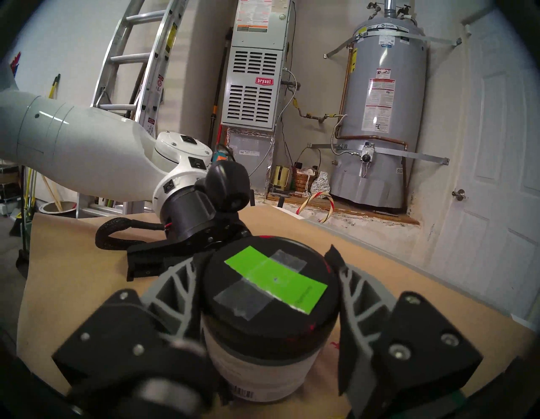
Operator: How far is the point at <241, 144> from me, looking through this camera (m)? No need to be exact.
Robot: 1.52 m
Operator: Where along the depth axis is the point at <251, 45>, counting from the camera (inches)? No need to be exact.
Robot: 48 in
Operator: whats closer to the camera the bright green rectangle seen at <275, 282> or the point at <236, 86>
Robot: the bright green rectangle seen at <275, 282>
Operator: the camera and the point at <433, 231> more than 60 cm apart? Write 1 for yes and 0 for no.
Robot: 1
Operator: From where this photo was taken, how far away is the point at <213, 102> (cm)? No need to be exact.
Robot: 179 cm
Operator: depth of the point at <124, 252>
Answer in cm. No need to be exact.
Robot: 24 cm
